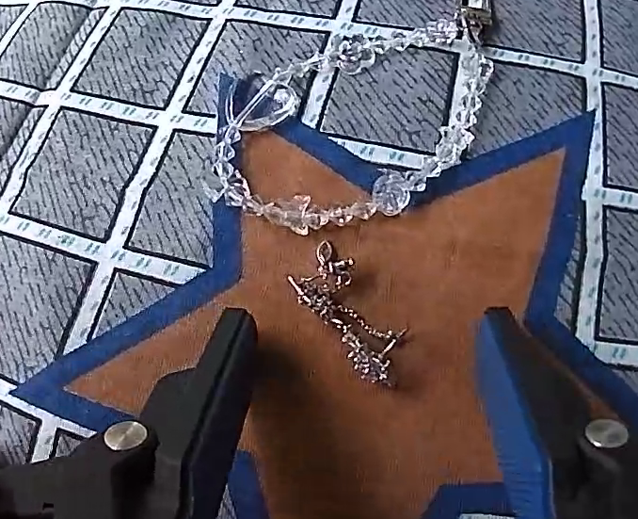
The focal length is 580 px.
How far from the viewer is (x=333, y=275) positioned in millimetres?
135

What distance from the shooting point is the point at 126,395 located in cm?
12.8

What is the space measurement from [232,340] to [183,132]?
0.07m

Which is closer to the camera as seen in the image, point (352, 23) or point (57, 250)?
point (57, 250)

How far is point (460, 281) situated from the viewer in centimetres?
13.2

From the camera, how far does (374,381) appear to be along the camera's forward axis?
12.5 cm

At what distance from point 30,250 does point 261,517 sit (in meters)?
0.09

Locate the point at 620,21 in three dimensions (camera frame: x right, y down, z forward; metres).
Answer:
(0.099, -0.076, 0.160)

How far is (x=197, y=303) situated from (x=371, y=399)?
46mm

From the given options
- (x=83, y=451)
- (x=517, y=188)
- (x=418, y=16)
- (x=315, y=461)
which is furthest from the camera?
(x=418, y=16)

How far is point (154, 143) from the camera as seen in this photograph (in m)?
0.15

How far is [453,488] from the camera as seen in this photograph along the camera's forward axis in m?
0.12

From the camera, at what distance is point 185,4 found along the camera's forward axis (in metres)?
0.17

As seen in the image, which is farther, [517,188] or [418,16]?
[418,16]

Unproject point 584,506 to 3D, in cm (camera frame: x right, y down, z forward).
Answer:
(3.5, 3.5, 6.7)

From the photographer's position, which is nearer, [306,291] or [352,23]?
[306,291]

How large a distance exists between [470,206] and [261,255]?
53mm

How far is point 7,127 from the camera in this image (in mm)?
159

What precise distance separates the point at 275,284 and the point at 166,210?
0.04 metres

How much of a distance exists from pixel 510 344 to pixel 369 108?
0.263ft

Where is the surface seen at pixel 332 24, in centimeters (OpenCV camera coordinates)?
(0.4, -7.1, 16.6)

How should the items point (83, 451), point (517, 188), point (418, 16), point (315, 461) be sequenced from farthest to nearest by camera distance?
point (418, 16)
point (517, 188)
point (315, 461)
point (83, 451)

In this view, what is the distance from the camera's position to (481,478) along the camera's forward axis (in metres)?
0.12
